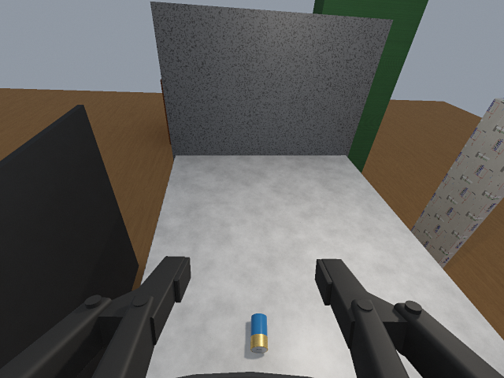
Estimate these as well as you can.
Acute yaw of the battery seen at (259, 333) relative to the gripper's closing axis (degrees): 90
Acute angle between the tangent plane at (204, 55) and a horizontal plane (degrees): 90
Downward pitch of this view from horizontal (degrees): 36
